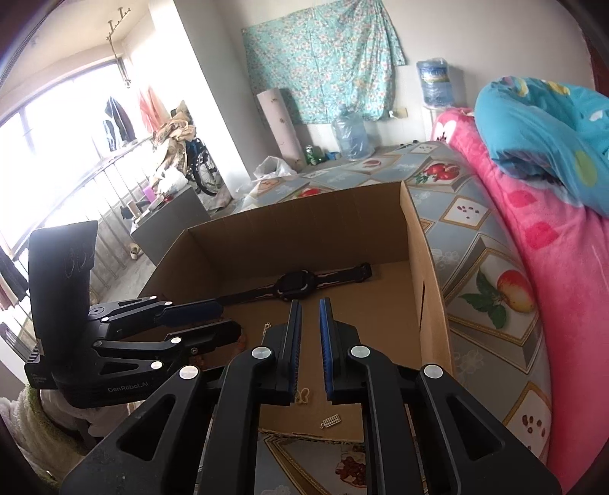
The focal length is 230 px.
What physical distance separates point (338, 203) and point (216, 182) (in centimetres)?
221.2

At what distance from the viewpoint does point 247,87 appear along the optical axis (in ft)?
5.72

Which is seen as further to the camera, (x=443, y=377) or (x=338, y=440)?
(x=338, y=440)

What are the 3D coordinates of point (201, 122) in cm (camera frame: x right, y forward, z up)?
(-89.3, 154.9, 104.8)

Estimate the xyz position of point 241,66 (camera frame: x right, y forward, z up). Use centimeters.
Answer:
(-65.8, 161.2, 172.6)

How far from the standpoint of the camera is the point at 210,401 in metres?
0.06

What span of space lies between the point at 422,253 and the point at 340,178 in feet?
1.36

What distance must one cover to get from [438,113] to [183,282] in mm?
1939

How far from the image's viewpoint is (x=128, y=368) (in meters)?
0.09

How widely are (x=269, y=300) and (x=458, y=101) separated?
2.11 meters

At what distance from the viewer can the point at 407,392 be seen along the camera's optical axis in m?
0.06

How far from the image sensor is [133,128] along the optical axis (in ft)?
4.90

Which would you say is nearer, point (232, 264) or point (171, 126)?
point (232, 264)

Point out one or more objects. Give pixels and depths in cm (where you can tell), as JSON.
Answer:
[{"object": "butterfly", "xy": [302, 396], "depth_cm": 19.9}, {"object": "small gold charm", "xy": [266, 327]}, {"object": "small silver charm", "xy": [330, 421], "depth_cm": 17.1}, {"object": "pink blanket", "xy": [563, 266]}, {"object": "fruit-patterned tablecloth", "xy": [479, 243], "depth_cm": 24.1}]

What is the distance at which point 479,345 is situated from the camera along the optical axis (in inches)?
6.45

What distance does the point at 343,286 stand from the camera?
29.4 cm

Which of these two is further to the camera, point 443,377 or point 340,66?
point 340,66

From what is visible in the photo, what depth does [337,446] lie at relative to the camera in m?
0.15
